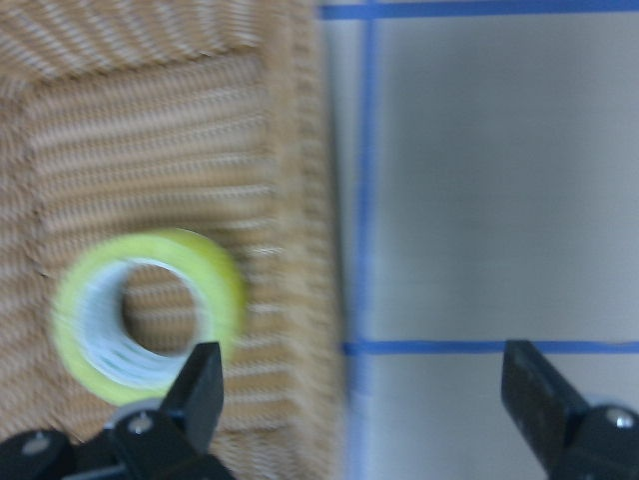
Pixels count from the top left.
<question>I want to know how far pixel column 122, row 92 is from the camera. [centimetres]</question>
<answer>32.3</answer>
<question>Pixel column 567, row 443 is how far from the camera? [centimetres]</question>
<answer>10.4</answer>
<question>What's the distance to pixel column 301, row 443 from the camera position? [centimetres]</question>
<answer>32.7</answer>
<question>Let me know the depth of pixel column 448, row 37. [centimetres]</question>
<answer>31.7</answer>
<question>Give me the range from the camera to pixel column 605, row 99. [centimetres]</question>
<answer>32.0</answer>
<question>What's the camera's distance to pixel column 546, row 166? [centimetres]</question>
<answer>32.7</answer>
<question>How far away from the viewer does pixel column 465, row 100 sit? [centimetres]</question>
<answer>32.2</answer>
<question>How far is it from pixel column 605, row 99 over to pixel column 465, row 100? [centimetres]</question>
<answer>9.6</answer>
